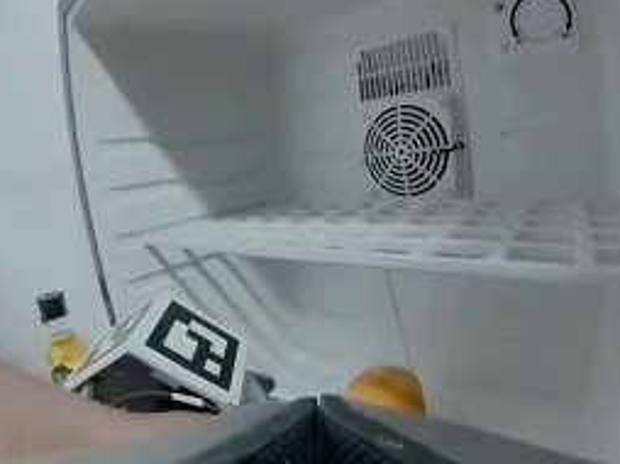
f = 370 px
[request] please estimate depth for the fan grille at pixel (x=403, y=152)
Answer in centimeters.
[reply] 29.9 centimeters or so.
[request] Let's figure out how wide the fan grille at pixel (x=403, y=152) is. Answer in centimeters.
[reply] My estimate is 7.6 centimeters.
